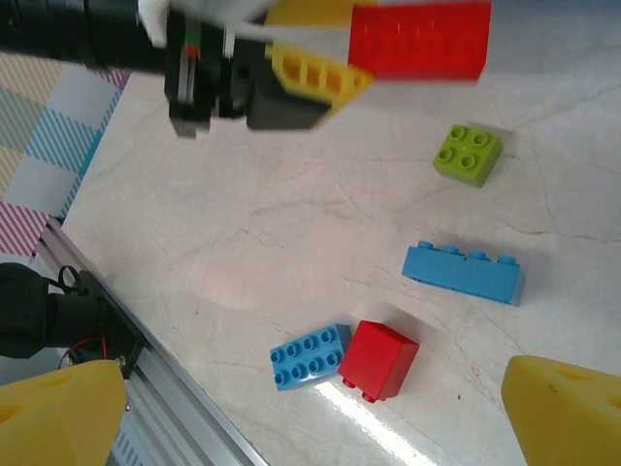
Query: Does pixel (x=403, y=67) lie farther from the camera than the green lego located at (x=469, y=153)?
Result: no
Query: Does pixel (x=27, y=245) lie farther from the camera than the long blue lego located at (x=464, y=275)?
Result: yes
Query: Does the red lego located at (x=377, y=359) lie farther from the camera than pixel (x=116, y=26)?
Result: yes
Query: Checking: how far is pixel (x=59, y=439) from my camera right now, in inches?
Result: 2.8in
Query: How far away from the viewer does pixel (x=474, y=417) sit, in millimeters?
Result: 223mm
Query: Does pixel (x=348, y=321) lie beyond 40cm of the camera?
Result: no
